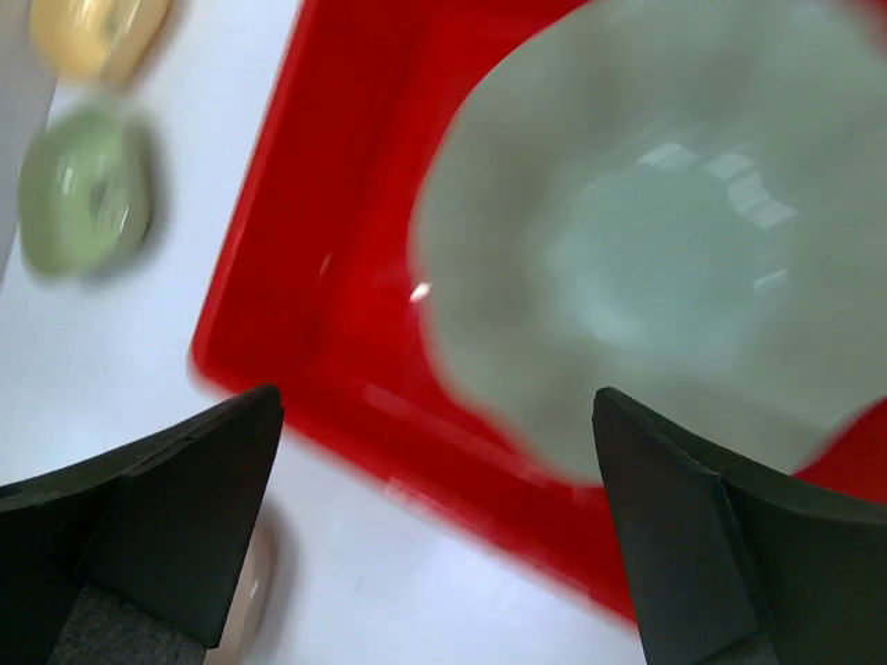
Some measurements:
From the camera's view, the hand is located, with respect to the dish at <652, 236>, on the left.
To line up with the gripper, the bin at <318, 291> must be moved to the right in this image.
